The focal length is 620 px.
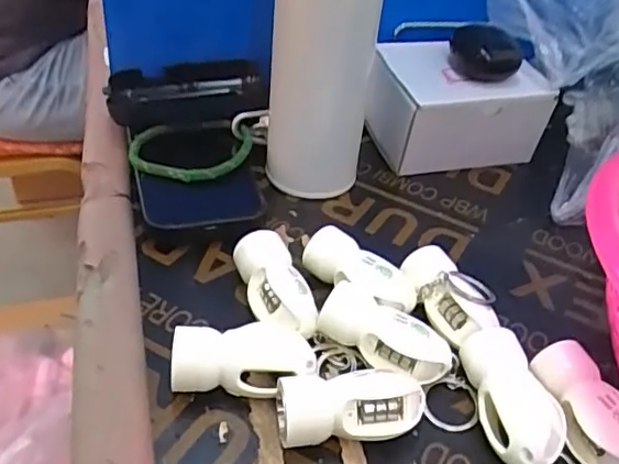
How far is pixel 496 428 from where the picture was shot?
0.914 feet

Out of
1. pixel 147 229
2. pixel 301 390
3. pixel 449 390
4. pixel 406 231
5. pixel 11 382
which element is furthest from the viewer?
pixel 11 382

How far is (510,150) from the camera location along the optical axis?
48.0 centimetres

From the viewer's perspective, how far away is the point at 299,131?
50.0 centimetres

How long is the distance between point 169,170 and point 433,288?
0.18m

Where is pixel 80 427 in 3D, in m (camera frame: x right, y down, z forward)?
(-0.098, 0.084, 0.270)

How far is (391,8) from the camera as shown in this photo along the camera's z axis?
451 mm

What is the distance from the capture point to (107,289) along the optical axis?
337 mm

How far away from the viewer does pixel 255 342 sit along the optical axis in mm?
291

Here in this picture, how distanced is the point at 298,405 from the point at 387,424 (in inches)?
1.60

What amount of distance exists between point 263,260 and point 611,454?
0.19 meters

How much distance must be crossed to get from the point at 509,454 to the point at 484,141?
0.26 m

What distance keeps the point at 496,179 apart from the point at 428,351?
8.54 inches

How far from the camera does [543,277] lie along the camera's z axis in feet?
1.25

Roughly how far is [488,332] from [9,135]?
2.891 feet

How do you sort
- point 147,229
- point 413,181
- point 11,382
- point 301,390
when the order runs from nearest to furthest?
point 301,390
point 147,229
point 413,181
point 11,382

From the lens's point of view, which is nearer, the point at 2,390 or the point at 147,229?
the point at 147,229

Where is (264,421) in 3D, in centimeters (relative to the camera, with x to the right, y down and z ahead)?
(-2.1, 8.8, 29.0)

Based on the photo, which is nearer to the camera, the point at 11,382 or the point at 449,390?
the point at 449,390

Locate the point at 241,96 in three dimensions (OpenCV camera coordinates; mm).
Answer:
(-51, -101, 465)

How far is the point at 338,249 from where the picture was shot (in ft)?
1.14

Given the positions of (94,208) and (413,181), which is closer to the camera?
(94,208)

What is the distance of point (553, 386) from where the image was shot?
0.957 feet
